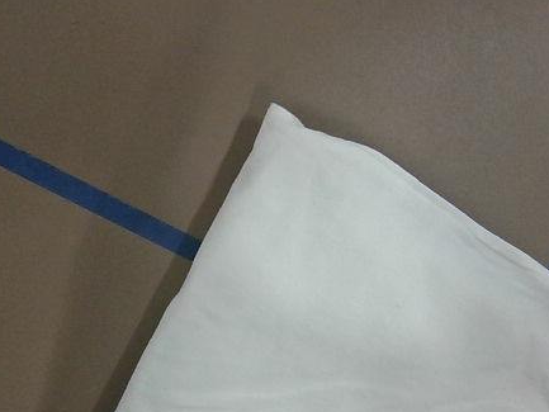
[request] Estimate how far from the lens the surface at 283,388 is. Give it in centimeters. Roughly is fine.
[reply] About 26 cm.
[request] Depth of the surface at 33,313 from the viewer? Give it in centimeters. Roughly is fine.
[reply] 24 cm from the camera.
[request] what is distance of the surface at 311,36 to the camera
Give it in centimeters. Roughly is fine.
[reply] About 28 cm from the camera.
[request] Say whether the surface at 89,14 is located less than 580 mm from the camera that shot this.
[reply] yes
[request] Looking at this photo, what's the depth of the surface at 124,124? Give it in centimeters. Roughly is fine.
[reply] It's about 25 cm away.
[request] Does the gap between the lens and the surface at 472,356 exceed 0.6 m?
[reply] no
